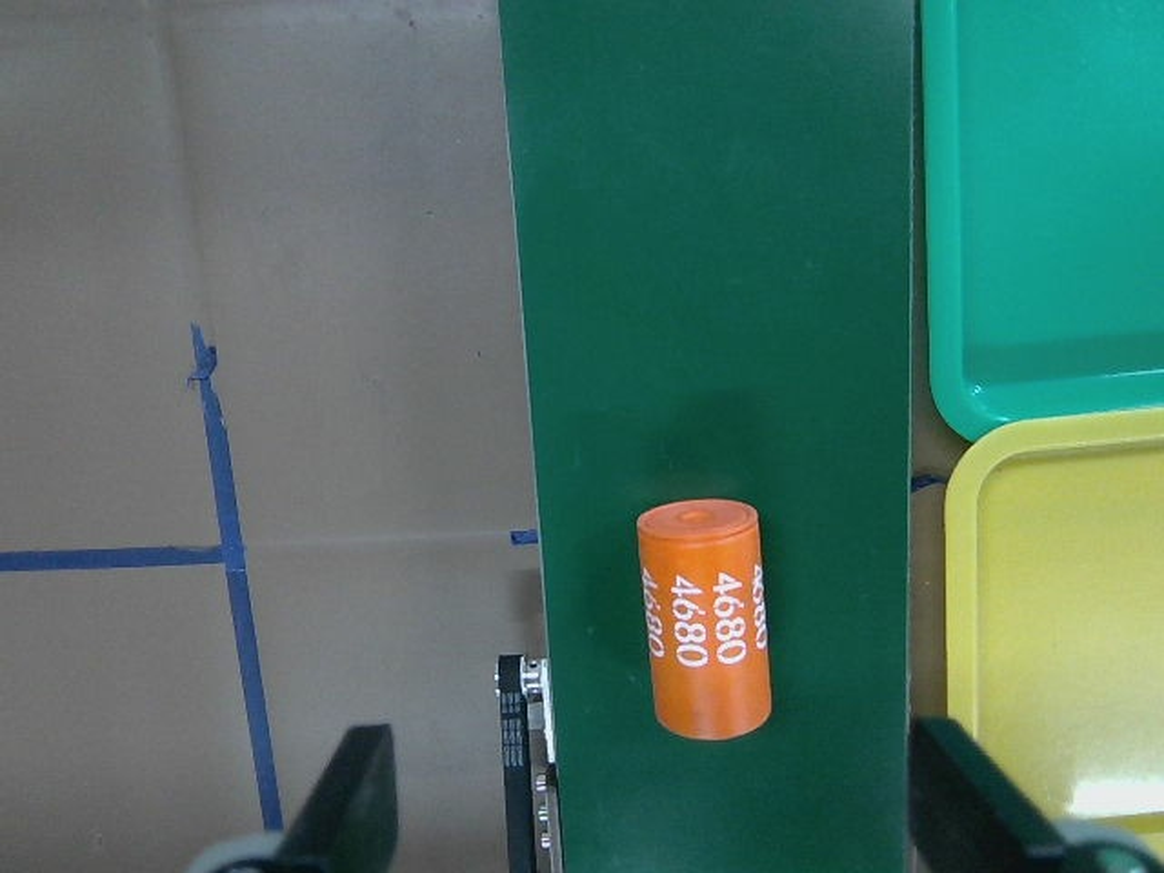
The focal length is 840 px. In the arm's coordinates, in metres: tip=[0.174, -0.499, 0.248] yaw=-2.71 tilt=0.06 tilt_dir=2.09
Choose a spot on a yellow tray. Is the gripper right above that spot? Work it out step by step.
Yellow tray: at (1057, 499)
Spot straight below the gripper: (615, 514)
Error right in the picture ≈ 0.214 m
Error up in the picture ≈ -0.013 m
Picture right, in the arm's axes = (cos(yaw), sin(yaw)) = (cos(-2.71), sin(-2.71)) = (-0.908, -0.418)
Picture up, in the arm's axes = (-sin(yaw), cos(yaw)) = (0.418, -0.908)
Move = error right × picture right + error up × picture up = 0.214 × (-0.908, -0.418) + (-0.013) × (0.418, -0.908) = (-0.200, -0.078) m
Target = tip + move = (0.174, -0.499) + (-0.200, -0.078) = (-0.026, -0.577) m
Distance to move = √((-0.200)² + (-0.078)²) = 0.215 m
Lined up (within 0.02 m)? 0.215 ≥ 0.02, so no
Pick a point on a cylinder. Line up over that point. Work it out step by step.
Cylinder: at (697, 544)
Spot straight below the gripper: (615, 514)
Error right in the picture ≈ 0.028 m
Error up in the picture ≈ -0.002 m
Picture right, in the arm's axes = (cos(yaw), sin(yaw)) = (cos(-2.71), sin(-2.71)) = (-0.908, -0.418)
Picture up, in the arm's axes = (-sin(yaw), cos(yaw)) = (0.418, -0.908)
Move = error right × picture right + error up × picture up = 0.028 × (-0.908, -0.418) + (-0.002) × (0.418, -0.908) = (-0.026, -0.010) m
Target = tip + move = (0.174, -0.499) + (-0.026, -0.010) = (0.148, -0.509) m
Distance to move = √((-0.026)² + (-0.010)²) = 0.028 m
Lined up already (within 0.02 m)? 0.028 ≥ 0.02, so no
